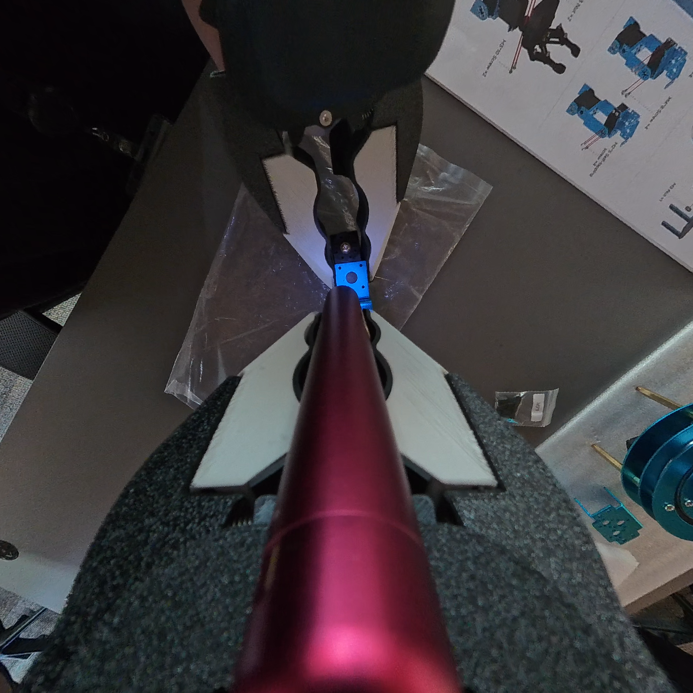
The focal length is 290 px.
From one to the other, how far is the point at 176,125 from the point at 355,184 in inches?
6.32

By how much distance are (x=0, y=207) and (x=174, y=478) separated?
242 mm

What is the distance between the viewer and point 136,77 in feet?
0.654

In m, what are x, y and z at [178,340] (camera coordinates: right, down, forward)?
(-0.159, -0.006, 0.276)

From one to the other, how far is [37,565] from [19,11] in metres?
0.572

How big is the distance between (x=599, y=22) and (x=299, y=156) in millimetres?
231

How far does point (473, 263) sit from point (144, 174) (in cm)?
27.7

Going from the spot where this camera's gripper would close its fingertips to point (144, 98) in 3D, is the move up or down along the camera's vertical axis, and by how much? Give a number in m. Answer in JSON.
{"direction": "up", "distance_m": 0.163}

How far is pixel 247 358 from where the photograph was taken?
0.280 metres

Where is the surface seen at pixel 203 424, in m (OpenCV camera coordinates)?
(-0.038, 0.021, 0.077)

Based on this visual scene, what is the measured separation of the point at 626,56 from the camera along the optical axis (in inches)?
7.86

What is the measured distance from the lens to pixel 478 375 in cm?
28.2

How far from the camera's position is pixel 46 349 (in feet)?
1.191

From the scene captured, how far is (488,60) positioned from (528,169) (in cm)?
7.9

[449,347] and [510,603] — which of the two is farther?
[449,347]

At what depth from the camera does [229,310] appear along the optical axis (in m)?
0.265

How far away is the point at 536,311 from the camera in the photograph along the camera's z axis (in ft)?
0.854

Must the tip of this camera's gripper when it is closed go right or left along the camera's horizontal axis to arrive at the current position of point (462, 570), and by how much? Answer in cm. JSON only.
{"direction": "right", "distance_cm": 1.9}

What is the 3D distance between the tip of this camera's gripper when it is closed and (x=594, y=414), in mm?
293

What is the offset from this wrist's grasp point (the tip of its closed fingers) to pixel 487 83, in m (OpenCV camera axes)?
(0.101, -0.172, 0.055)

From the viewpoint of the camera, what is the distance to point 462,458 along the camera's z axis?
68mm

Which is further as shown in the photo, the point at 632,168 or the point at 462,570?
the point at 632,168

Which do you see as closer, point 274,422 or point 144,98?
point 274,422

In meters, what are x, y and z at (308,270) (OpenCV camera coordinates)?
(-0.033, -0.066, 0.253)

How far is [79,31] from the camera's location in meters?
0.166

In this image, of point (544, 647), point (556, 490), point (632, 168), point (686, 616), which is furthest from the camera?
point (686, 616)

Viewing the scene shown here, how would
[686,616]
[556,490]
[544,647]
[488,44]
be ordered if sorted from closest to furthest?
[544,647] → [556,490] → [488,44] → [686,616]
